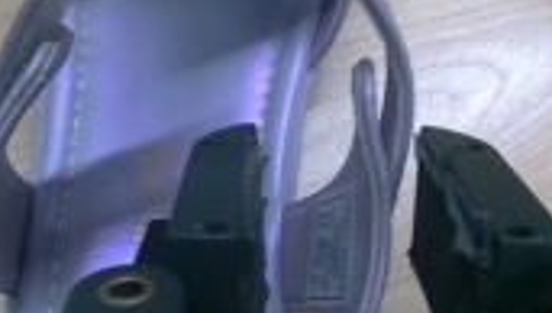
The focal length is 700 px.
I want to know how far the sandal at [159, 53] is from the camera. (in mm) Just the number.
160
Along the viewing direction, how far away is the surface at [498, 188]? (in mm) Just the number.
88
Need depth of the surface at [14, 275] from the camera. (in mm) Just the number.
128
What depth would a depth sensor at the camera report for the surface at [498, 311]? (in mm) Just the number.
78
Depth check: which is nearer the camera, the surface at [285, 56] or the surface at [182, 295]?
surface at [182, 295]
